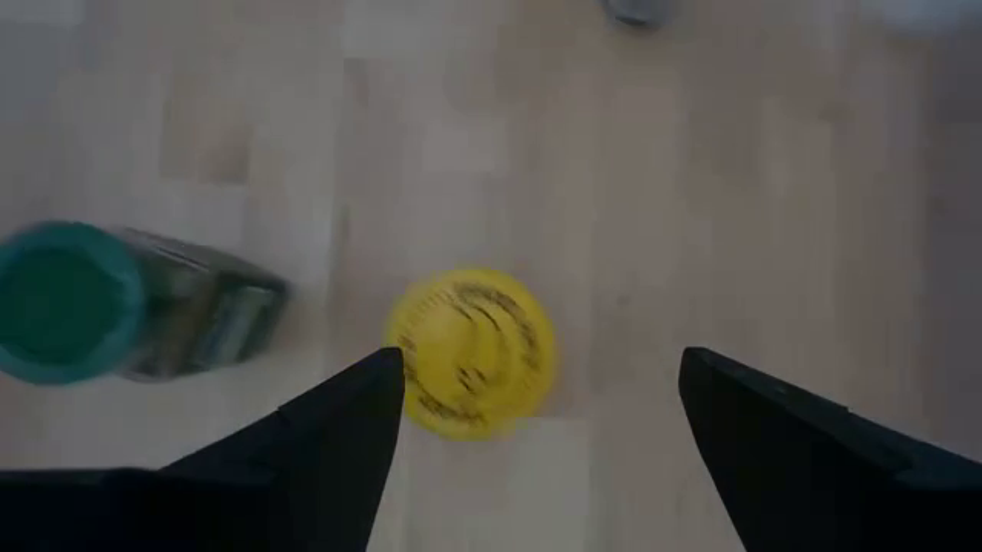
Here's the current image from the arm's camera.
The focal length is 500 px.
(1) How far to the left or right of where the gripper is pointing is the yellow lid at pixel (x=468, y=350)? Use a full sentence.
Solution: Seen from the wrist camera, the yellow lid at pixel (x=468, y=350) is offset from the fingertips by 1.8 centimetres to the left.
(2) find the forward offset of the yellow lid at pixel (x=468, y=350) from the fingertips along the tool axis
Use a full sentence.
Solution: The axial distance from the jaws to the yellow lid at pixel (x=468, y=350) is 2.3 centimetres.
